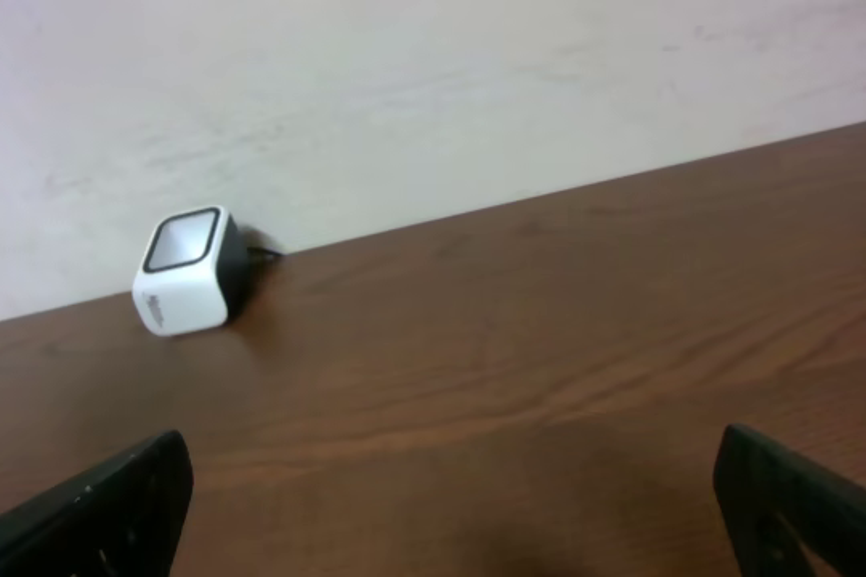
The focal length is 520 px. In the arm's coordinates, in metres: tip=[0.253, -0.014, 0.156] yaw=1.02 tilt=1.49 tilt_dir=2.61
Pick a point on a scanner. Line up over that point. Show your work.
Scanner: pixel (188, 274)
Going straight down, the gripper lands: below the picture
Error right in the picture: about -0.269 m
Error up in the picture: about 0.350 m
Picture right, in the arm's axes = (cos(yaw), sin(yaw)) = (cos(1.02), sin(1.02)) = (0.523, 0.852)
Picture up, in the arm's axes = (-sin(yaw), cos(yaw)) = (-0.852, 0.523)
Move = error right * picture right + error up * picture up = -0.269 * (0.523, 0.852) + 0.350 * (-0.852, 0.523) = (-0.439, -0.046) m
Target = tip + move = (0.253, -0.014) + (-0.439, -0.046) = (-0.186, -0.060) m
Length of the move = sqrt((-0.439)^2 + (-0.046)^2) = 0.441 m
Lined up already (within 0.02 m)? 0.441 >= 0.02, so no
